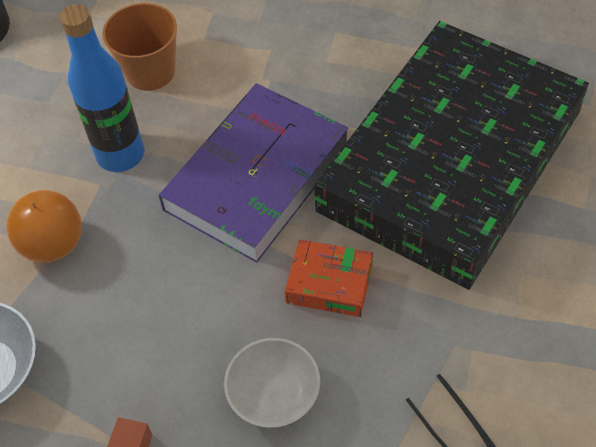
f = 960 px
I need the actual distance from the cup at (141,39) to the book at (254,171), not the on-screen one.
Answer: About 26.7 cm, straight-line.
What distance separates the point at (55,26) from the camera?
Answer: Approximately 128.9 cm.
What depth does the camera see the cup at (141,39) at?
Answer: Looks like 123.3 cm.
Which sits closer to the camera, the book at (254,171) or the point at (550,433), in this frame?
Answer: The point at (550,433), it seems.
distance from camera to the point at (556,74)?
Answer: The point at (556,74) sits about 113.4 cm away.
